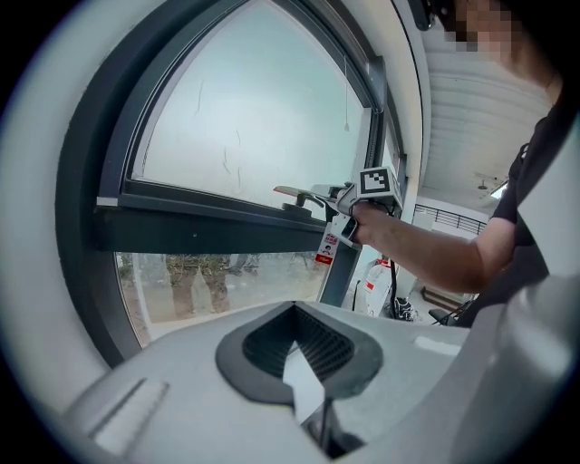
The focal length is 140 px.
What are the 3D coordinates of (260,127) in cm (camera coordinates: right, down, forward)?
(-7.5, -25.4, 28.0)

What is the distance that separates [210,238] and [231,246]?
45mm

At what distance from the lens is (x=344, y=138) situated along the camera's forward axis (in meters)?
0.542

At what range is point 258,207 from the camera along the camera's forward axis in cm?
28.9

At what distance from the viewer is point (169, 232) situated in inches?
6.69

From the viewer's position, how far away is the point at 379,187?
0.213m

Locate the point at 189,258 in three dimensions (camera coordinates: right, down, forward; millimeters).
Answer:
(-228, 60, 263)

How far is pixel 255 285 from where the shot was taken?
428 millimetres

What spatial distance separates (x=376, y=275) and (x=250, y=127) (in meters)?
1.622

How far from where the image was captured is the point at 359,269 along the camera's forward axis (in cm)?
126.1

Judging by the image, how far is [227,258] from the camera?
334 millimetres

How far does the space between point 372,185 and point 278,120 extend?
29.3 centimetres

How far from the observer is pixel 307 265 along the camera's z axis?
2.039ft

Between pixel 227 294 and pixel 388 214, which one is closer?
pixel 388 214

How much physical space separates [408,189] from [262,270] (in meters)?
3.446

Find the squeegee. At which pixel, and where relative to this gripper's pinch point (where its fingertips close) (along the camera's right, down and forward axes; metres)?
[299, 195], offset (0.016, -0.165, 0.294)

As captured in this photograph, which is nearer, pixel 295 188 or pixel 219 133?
pixel 219 133

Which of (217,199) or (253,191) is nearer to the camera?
(217,199)
